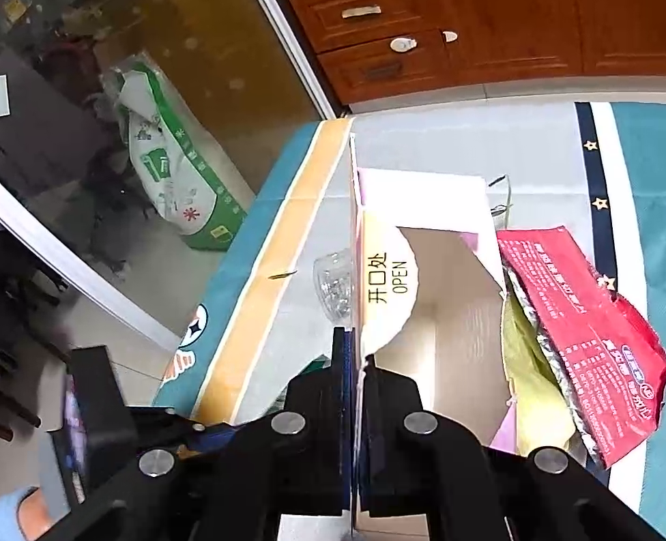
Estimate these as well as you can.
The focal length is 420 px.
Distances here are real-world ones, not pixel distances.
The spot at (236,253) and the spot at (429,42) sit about 957 mm from each other.
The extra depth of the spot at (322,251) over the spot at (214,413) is 65 mm.
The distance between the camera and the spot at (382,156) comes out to 516 mm.
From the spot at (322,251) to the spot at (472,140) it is 223 mm.
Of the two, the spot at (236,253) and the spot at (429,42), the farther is the spot at (429,42).
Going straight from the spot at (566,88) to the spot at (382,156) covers 950 mm.
